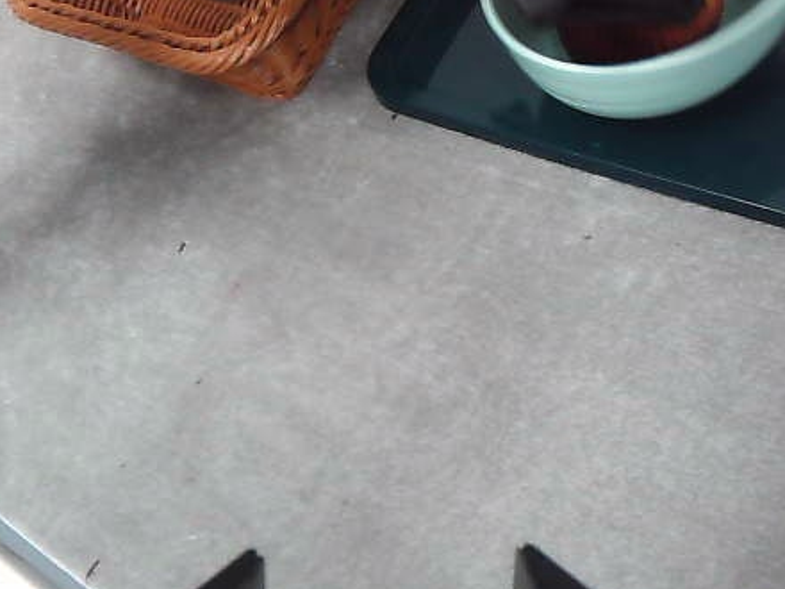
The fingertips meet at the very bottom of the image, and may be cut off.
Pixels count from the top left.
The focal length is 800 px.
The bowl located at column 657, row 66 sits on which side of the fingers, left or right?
right
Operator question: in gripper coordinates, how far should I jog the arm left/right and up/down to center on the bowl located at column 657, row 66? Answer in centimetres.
right by 8.9 centimetres / up by 7.2 centimetres
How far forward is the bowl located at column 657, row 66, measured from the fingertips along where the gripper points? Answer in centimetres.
18.3 centimetres
